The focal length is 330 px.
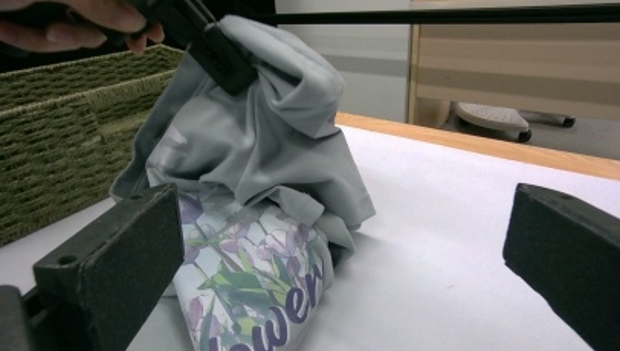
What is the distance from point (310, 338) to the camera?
0.207 metres

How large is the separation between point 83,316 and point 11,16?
0.250 m

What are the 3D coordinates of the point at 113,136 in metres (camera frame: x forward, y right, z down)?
(0.370, -0.220, -0.044)

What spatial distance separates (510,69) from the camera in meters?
1.268

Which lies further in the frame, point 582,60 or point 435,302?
point 582,60

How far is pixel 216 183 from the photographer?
220 mm

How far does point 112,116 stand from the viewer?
14.40 inches

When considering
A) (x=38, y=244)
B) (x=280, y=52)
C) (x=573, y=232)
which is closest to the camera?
(x=573, y=232)

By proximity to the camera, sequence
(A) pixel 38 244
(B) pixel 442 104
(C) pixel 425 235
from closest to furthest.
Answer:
1. (C) pixel 425 235
2. (A) pixel 38 244
3. (B) pixel 442 104

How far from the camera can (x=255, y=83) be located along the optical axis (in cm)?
20.4

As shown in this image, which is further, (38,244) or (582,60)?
(582,60)

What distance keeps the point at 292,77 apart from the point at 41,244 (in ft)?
0.986

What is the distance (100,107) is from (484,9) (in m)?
1.015

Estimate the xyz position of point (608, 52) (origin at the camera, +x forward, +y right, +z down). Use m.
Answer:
(1.086, 0.991, -0.409)

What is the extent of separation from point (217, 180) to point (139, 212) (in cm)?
14.0

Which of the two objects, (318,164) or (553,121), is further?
(553,121)

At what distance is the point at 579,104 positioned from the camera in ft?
3.927

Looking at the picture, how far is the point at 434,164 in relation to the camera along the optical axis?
1.267ft

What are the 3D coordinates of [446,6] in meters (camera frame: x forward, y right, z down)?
(1.214, 0.507, -0.626)

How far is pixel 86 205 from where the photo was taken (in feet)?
1.200

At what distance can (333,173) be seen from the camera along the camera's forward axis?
21.9cm

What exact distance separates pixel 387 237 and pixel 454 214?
71 millimetres

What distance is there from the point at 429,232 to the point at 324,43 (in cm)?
152.2
